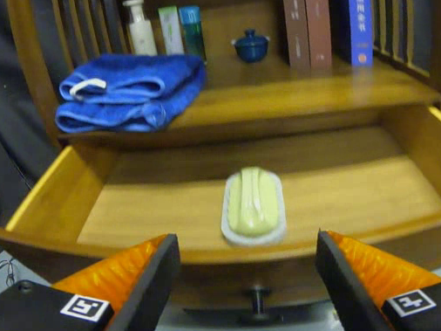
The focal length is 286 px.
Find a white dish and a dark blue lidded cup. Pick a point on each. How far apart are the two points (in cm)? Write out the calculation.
White dish: pixel (252, 205), depth ≈ 31.4 cm
Dark blue lidded cup: pixel (252, 45), depth ≈ 49.7 cm
Difference in the image plane ≈ 26.8 cm
Depth difference = 49.7 - 31.4 = 18.3 cm
Straight-line distance = √(difference in the image plane² + depth difference²) = √(26.8² + 18.3²) = 32.5 cm
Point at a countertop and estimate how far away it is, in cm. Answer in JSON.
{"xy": [312, 94], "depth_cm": 36.3}
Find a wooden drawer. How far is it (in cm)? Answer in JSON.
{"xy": [433, 148], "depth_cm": 31.1}
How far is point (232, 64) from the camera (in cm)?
54.8
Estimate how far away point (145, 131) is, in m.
0.32
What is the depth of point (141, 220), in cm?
33.9
